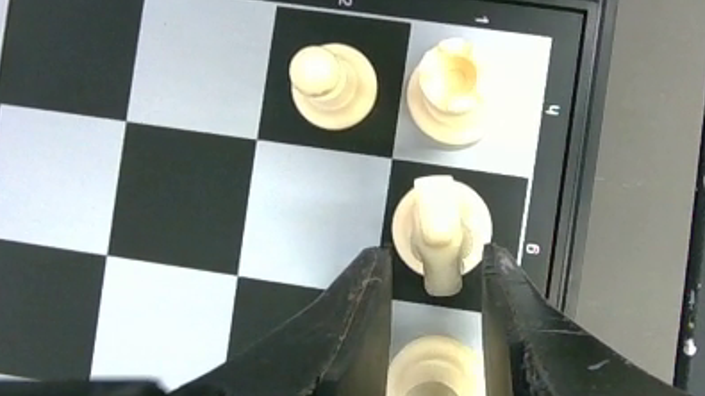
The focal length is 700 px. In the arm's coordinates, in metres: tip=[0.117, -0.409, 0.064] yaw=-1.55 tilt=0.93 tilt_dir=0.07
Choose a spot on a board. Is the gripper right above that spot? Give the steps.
Board: at (95, 191)
Spot straight below the gripper: (434, 264)
Offset right in the image ~ -0.091 m
Offset up in the image ~ 0.018 m
Image right, in the arm's axes = (cos(yaw), sin(yaw)) = (cos(-1.55), sin(-1.55)) = (0.021, -1.000)
Image up, in the arm's axes = (-sin(yaw), cos(yaw)) = (1.000, 0.021)
Move = offset right * image right + offset up * image up = -0.091 * (0.021, -1.000) + 0.018 * (1.000, 0.021) = (0.016, 0.091) m
Goal = tip + move = (0.117, -0.409) + (0.016, 0.091) = (0.133, -0.318) m
Length of the move = sqrt(0.016**2 + 0.091**2) = 0.092 m
Lined up (within 0.02 m)? 0.092 >= 0.02, so no
